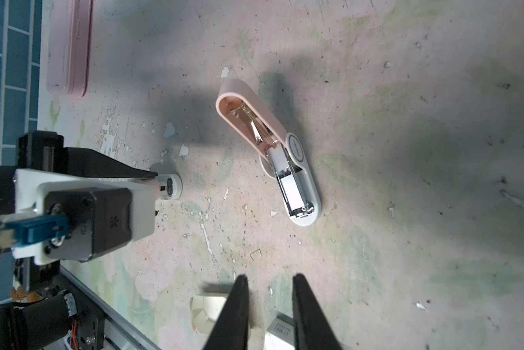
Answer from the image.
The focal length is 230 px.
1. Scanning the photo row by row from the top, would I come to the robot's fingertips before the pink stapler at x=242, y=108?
no
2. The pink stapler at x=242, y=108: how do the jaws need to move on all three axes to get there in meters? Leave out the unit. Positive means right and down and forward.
[-0.014, -0.044, 0.088]
